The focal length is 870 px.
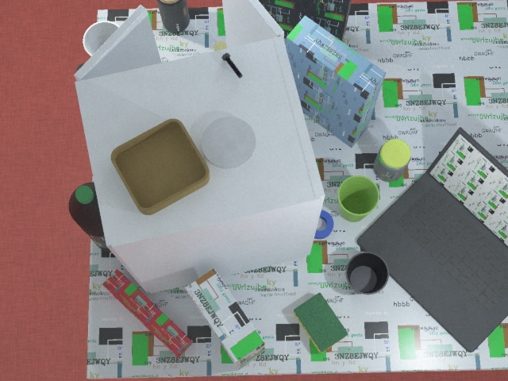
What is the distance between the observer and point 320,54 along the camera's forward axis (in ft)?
5.297

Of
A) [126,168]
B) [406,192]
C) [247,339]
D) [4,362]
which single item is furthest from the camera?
[4,362]

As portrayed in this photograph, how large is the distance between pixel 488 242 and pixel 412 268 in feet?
0.560

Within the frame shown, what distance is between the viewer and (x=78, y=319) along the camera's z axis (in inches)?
100.51

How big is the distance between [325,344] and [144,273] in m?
0.405

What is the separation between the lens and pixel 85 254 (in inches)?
102.54

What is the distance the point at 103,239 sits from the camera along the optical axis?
1711 millimetres

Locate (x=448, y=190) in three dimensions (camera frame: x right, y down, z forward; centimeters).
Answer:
(41.3, -0.1, 183.8)

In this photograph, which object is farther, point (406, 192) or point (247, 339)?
point (406, 192)

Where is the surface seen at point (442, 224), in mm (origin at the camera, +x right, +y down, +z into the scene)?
(397, 71, 1829)

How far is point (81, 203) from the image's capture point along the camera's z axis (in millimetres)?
1561

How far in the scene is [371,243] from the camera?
182.1 cm

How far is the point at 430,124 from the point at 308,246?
1.382 feet

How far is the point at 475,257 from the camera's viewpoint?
5.935 feet

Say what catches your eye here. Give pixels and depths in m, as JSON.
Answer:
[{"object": "tray", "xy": [160, 167], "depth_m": 1.379}]

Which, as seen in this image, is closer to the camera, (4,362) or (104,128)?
(104,128)

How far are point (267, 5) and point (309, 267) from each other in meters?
0.560

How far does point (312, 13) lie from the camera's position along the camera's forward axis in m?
1.810
